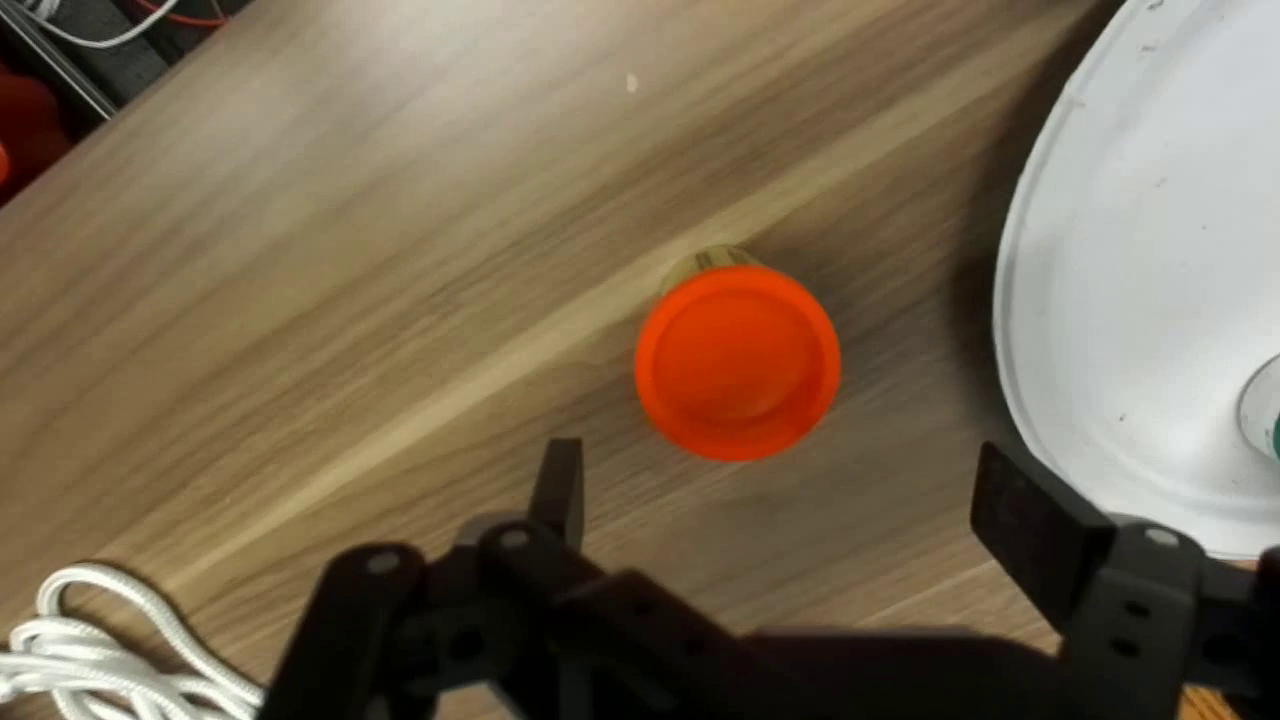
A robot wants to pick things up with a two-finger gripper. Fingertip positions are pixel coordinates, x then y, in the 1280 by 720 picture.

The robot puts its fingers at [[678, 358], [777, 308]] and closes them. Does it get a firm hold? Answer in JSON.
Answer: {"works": false, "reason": "too_narrow"}

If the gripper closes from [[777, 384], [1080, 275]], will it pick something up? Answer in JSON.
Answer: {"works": false, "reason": "finger_hits_object"}

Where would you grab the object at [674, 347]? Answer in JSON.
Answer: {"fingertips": [[604, 361], [855, 295]]}

